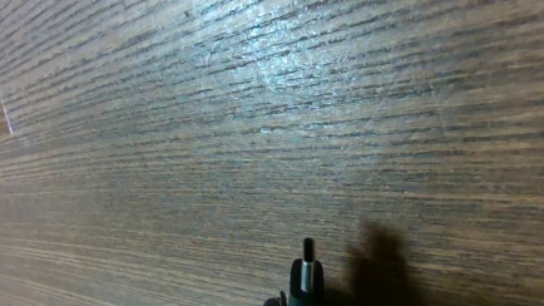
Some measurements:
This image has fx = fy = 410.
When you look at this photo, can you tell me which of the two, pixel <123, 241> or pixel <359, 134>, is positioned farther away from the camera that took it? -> pixel <123, 241>
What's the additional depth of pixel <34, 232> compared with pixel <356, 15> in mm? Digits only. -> 125
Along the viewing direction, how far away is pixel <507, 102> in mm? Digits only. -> 59
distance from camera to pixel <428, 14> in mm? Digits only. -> 63
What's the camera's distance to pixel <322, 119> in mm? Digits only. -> 80
